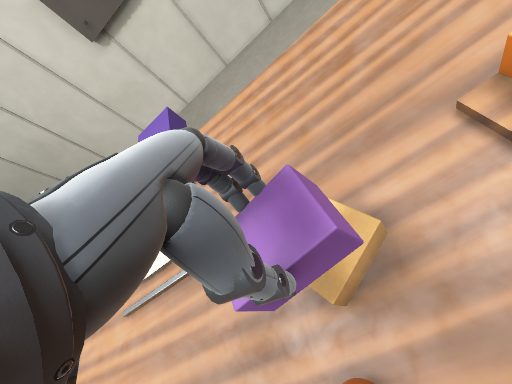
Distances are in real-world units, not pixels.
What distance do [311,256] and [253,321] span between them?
22.5 cm

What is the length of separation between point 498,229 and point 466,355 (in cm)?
11.9

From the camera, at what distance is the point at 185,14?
6.776 feet

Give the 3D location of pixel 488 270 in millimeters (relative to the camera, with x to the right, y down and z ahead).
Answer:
(216, 73, 216)

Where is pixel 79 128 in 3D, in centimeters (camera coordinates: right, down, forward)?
(-191.4, -68.9, 251.3)

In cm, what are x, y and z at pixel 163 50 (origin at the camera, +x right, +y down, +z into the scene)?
(-88.7, -135.7, 222.3)

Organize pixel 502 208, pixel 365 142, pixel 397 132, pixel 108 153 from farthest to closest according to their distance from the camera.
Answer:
pixel 108 153 → pixel 365 142 → pixel 397 132 → pixel 502 208

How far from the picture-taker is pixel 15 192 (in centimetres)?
283.3

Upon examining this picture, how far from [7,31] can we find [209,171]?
2.823 m

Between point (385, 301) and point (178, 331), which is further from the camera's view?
point (178, 331)

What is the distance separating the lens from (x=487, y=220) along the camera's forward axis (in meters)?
0.230

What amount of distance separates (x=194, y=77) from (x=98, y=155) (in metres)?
1.499

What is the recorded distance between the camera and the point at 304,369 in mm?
269

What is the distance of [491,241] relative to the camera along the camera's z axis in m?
0.222

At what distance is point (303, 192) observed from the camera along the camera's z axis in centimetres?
16.7

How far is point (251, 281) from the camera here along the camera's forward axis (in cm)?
10.1

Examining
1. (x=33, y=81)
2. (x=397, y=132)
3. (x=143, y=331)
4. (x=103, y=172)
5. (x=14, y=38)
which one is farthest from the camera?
(x=33, y=81)

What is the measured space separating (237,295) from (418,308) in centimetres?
22.6

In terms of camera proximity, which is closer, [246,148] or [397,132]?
[397,132]

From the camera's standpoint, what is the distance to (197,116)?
240.6 centimetres

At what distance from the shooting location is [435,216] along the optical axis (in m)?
0.255

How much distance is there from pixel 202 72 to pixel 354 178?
2.582 m

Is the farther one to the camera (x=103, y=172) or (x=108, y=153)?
(x=108, y=153)
